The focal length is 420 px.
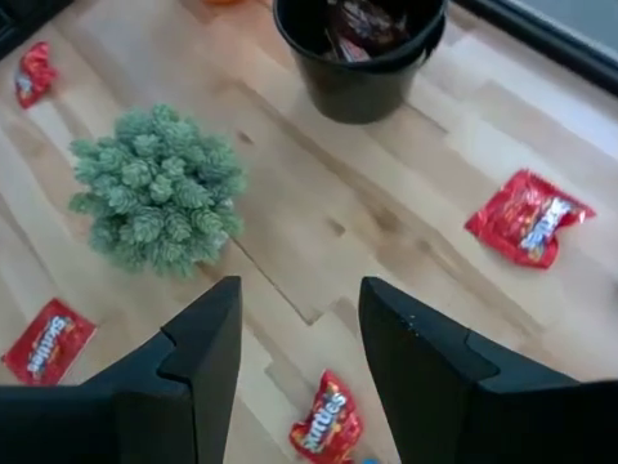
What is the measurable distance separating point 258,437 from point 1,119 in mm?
511

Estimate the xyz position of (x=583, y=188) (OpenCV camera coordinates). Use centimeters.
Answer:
(24.5, -3.9, 39.5)

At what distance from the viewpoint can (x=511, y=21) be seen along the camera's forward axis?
1.468 feet

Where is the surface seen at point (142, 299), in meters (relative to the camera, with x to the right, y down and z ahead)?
(-0.169, 0.068, 0.411)

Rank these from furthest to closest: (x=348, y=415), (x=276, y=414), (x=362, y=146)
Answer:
1. (x=362, y=146)
2. (x=276, y=414)
3. (x=348, y=415)

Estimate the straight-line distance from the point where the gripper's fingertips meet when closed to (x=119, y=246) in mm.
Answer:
263

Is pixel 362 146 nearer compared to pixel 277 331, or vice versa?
pixel 277 331

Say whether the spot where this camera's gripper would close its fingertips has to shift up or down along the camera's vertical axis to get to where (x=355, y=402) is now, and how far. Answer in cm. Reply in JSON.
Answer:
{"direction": "down", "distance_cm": 12.6}

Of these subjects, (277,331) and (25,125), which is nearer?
(277,331)

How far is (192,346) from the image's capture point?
0.224 feet

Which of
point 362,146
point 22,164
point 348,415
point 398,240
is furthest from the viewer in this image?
point 22,164

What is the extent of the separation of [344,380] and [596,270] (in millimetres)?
232

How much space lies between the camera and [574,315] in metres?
0.362

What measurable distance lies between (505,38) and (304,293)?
34.1 cm

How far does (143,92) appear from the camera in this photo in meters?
0.497

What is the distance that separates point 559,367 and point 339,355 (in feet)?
0.572

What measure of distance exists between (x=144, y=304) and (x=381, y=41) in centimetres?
34.3

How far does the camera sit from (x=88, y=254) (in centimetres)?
43.4

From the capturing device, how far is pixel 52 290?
0.426 m

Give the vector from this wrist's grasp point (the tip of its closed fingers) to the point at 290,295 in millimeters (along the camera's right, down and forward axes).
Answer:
(-19, 42, 286)

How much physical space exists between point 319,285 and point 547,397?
35.0 centimetres

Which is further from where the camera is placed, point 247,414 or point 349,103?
point 349,103

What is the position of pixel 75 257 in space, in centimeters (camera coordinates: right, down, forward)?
(-25.5, 2.7, 43.6)

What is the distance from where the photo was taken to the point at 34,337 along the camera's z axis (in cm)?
40.7

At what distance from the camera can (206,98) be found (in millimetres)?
481

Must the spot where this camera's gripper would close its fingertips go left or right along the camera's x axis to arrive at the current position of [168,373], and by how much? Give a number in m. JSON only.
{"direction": "left", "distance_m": 0.021}

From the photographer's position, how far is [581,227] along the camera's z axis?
38.4cm
